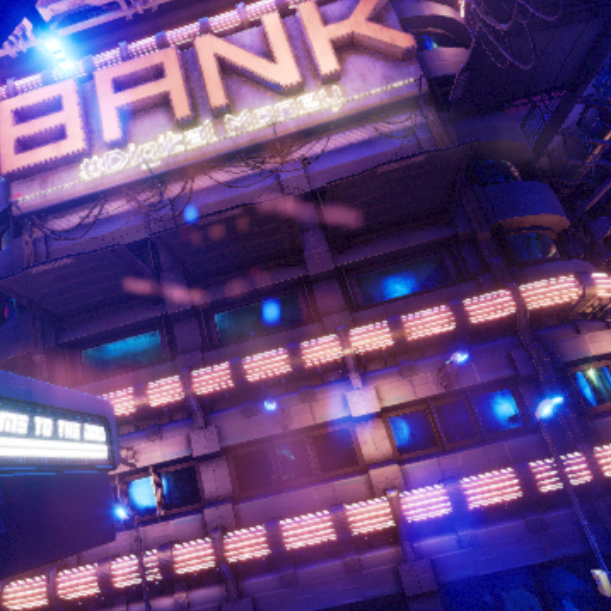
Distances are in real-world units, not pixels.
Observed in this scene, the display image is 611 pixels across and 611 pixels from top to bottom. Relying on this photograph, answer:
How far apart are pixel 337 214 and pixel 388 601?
35.9 ft

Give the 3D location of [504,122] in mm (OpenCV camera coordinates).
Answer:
(7020, -6712, 20440)

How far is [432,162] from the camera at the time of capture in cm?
1528

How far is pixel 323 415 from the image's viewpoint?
17313 millimetres

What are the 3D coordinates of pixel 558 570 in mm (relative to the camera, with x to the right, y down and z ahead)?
(6660, 7061, 16734)

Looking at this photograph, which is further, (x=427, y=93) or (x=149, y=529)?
(x=427, y=93)

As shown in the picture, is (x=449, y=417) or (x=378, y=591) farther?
(x=449, y=417)

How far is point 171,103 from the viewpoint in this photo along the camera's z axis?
18647 mm

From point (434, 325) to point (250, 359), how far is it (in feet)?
18.4

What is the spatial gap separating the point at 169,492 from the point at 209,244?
8.02m

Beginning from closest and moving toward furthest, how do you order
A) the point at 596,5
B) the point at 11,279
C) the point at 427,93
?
the point at 11,279 < the point at 596,5 < the point at 427,93

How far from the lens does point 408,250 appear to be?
1878 cm

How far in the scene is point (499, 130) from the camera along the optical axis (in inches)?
789

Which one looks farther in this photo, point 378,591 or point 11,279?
point 378,591

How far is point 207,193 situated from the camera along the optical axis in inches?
768

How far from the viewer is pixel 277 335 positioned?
710 inches

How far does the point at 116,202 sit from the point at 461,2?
671 inches

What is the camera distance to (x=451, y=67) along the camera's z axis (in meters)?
20.5

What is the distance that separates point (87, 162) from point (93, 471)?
51.7ft

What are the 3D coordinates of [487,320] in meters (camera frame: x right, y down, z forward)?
(5.24, 0.33, 17.29)

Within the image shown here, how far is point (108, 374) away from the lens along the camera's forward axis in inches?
728

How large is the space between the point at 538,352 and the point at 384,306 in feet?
14.7

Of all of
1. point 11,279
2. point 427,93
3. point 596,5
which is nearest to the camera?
point 11,279
